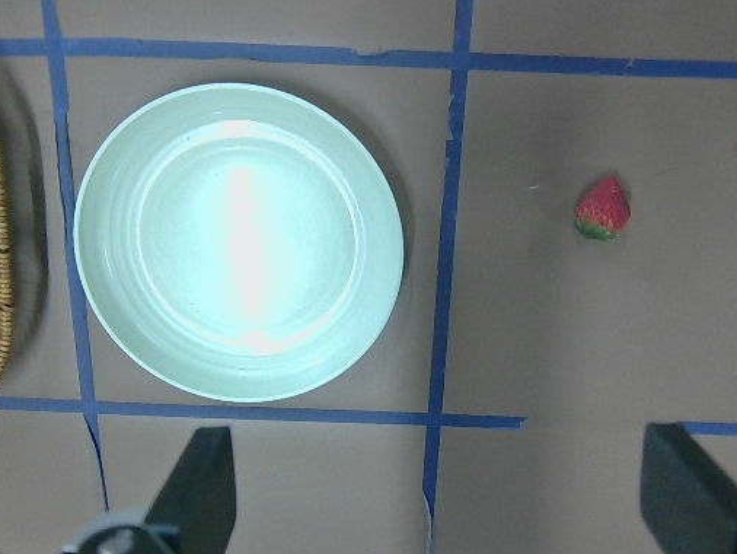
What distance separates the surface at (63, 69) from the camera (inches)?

The depth is 15.9 inches.

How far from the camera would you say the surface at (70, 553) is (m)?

Somewhere near 0.100 meters.

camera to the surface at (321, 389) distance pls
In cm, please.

The camera is 46.4 centimeters from the surface at (321, 389).

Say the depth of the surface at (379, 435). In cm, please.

The depth is 47.3 centimeters.

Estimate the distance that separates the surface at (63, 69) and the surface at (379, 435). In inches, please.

I get 12.0 inches.

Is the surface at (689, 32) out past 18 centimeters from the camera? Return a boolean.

True

